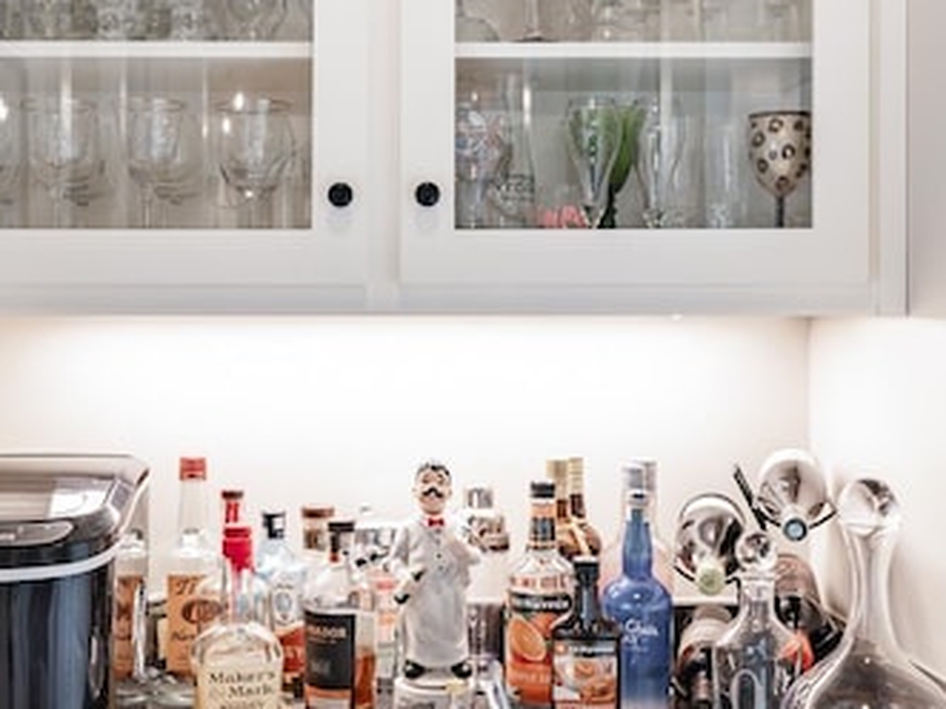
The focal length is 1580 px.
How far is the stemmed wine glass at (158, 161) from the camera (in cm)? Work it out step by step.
Edges: (156, 95), (152, 228)
True size: about 14.6 cm
Size in the image = sqrt((156 - 152)^2 + (228 - 95)^2) = 133 px
Distance from the camera = focal length * true size / size in the image = 1580 * 14.6 / 133 = 173.4 cm
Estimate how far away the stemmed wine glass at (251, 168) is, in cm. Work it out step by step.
Edges: (255, 93), (255, 228)
True size: about 14.7 cm
Size in the image = 228 - 93 = 135 px
Distance from the camera = focal length * true size / size in the image = 1580 * 14.7 / 135 = 172.0 cm
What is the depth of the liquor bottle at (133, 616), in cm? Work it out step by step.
Edges: (130, 535), (129, 698)
True size: about 19.5 cm
Size in the image = sqrt((130 - 129)^2 + (698 - 535)^2) = 163 px
Distance from the camera = focal length * true size / size in the image = 1580 * 19.5 / 163 = 189.0 cm
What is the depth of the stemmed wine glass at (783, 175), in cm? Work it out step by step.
Edges: (778, 108), (783, 226)
True size: about 12.9 cm
Size in the image = sqrt((783 - 778)^2 + (226 - 108)^2) = 118 px
Distance from the camera = focal length * true size / size in the image = 1580 * 12.9 / 118 = 172.7 cm
